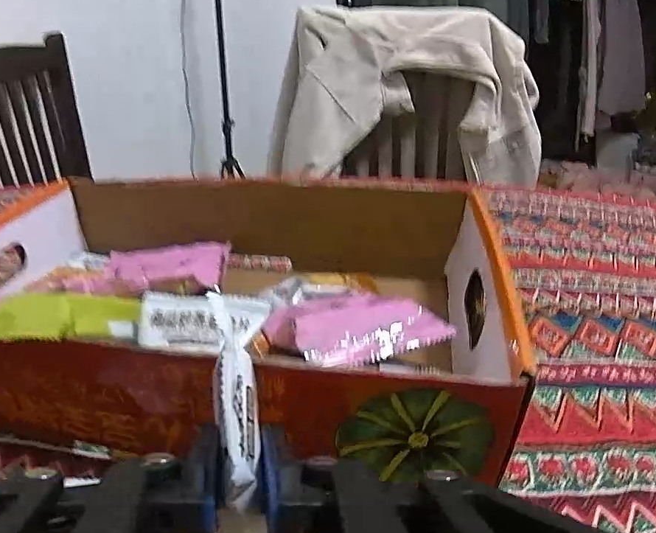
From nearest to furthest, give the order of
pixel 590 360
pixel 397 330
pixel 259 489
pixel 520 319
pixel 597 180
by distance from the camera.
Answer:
pixel 259 489 < pixel 520 319 < pixel 397 330 < pixel 590 360 < pixel 597 180

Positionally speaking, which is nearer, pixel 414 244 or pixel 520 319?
pixel 520 319

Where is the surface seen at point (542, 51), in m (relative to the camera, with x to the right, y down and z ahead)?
(1.280, -1.248, 2.855)

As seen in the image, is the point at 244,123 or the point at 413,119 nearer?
the point at 413,119

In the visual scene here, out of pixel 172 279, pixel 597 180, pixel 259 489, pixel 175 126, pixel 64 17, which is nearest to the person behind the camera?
pixel 259 489

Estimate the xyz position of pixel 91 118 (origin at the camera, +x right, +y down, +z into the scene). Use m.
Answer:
(-0.573, -0.379, 1.239)

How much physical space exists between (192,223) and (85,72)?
1002 mm

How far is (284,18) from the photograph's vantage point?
5.670ft

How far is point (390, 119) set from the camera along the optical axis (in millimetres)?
1162

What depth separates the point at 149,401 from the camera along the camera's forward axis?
0.21m

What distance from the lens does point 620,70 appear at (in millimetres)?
2837

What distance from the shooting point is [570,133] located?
3.09 m

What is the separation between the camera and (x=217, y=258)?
15.40 inches

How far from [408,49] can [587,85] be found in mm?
2253

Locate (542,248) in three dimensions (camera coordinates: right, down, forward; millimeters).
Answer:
(196, -18, 472)

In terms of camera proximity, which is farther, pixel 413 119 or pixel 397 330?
pixel 413 119

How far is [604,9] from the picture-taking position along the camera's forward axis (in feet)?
8.70

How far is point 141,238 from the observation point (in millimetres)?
436

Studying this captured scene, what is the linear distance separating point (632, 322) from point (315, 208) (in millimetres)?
251

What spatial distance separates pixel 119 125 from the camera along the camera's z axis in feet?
4.49

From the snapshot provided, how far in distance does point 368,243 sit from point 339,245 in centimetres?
2.2

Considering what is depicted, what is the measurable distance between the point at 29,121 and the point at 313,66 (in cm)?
60.0

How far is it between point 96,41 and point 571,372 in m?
1.33
